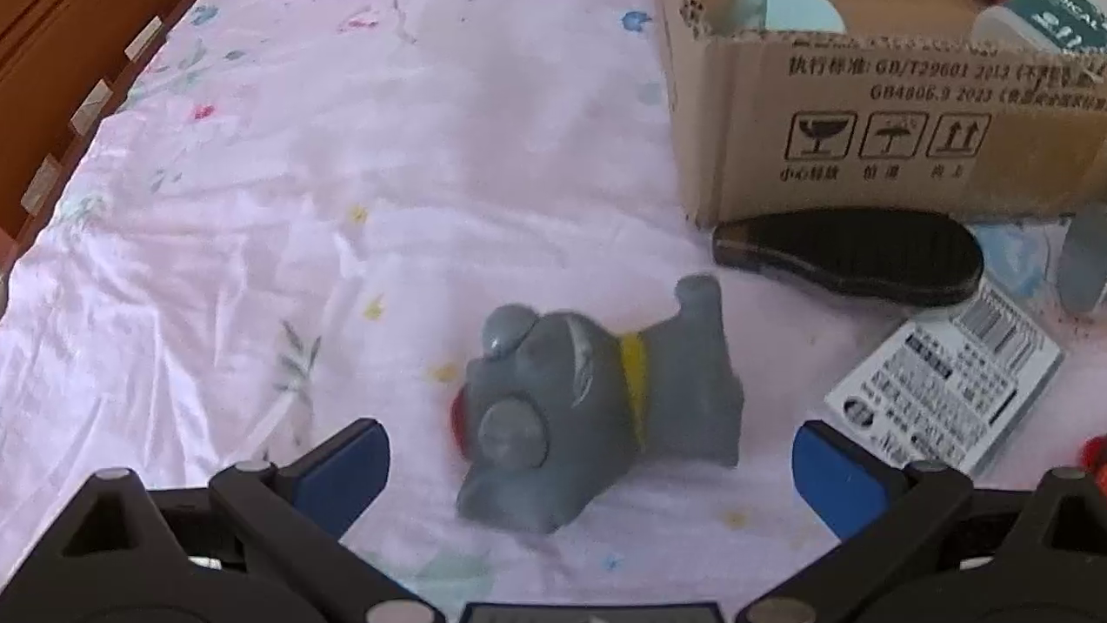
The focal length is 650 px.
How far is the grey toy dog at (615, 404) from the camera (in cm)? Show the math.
Real span ~ 6.8 cm
Endpoints: (456, 430), (741, 385)
Span in pixels = sqrt((741 - 456)**2 + (430 - 385)**2) = 289 px
Depth = focal length * real span / span in pixels = 650 * 6.8 / 289 = 15.3 cm
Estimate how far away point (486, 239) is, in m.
0.214
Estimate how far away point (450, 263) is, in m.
0.208
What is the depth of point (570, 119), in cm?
25.0
